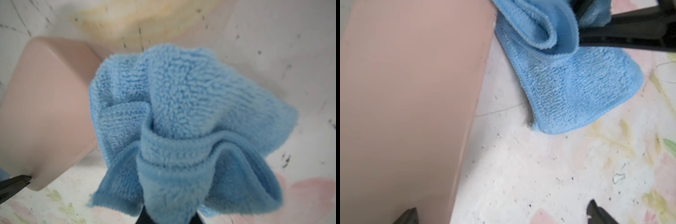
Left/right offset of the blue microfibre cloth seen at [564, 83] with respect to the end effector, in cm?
4.2 cm right

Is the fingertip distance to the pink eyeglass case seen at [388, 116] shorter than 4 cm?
No

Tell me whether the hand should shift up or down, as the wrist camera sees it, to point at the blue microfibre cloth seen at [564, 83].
Up

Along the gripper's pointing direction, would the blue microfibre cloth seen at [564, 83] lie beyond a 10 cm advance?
No

